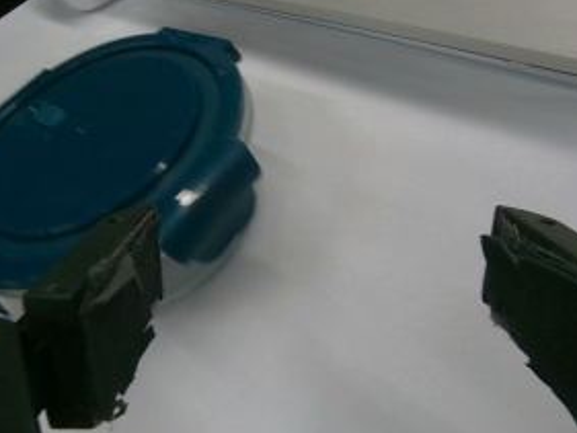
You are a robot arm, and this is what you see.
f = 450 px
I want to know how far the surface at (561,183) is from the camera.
Along the camera's viewing axis, the surface at (561,183) is 20.0 cm out.

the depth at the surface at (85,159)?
The surface at (85,159) sits 18.6 cm from the camera.

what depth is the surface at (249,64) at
From the viewpoint of this photo, the surface at (249,64) is 31.3 cm away.

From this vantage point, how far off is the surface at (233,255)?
The surface at (233,255) has a depth from the camera of 22.3 cm.

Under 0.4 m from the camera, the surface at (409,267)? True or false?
True.

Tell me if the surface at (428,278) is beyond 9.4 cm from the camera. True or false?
True.

